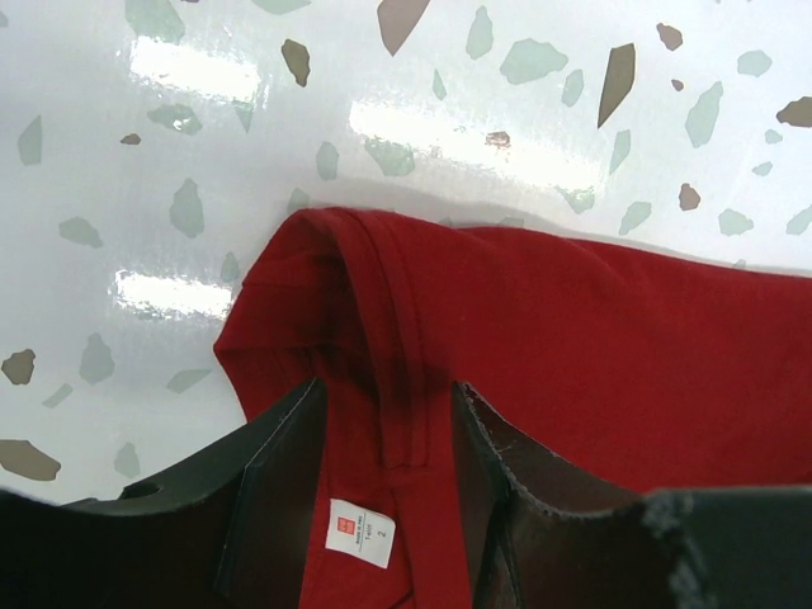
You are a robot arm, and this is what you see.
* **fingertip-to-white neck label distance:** 7.1 cm.
